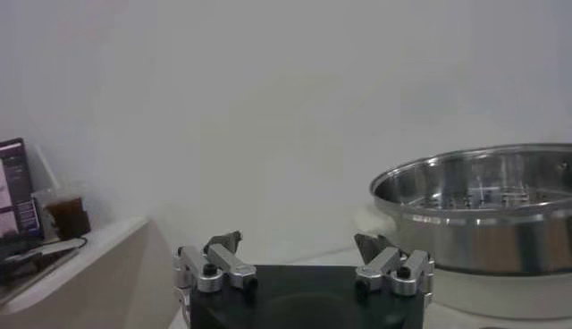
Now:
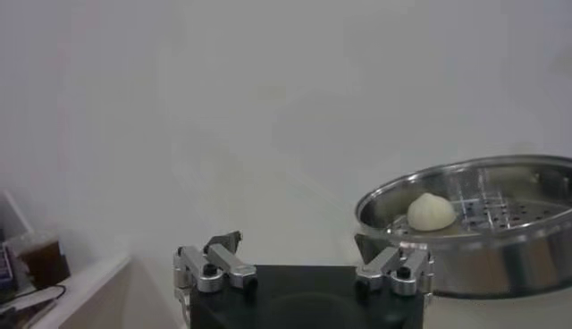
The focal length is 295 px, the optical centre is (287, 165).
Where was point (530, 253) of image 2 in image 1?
[546, 233]
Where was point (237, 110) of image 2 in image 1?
[259, 82]
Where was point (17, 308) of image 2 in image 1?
[43, 253]
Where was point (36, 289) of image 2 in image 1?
[60, 239]
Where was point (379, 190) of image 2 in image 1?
[396, 170]
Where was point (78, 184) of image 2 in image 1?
[102, 145]
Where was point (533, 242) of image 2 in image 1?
[550, 222]
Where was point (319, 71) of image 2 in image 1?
[344, 48]
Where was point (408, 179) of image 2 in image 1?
[427, 162]
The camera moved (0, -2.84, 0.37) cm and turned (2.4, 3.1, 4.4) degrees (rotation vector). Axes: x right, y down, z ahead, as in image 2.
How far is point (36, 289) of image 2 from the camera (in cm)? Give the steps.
Match in image 1: (60, 239)
Lens distortion: small
With the camera's turn undone = (60, 239) rotated by (-2.4, -3.1, -4.4) degrees = (38, 275)
Disparity in y = 275 - 289 = -14 px
Pixels from centre = 275 - 165 = 110 px
Depth = (focal length * move down - pixels from centre * move ahead) / disparity = (295 * (-2.84) - 110 * 0.37) / (-14) = (-837.8 - 40.7) / (-14) = -878.5 / (-14) = 62.8 cm
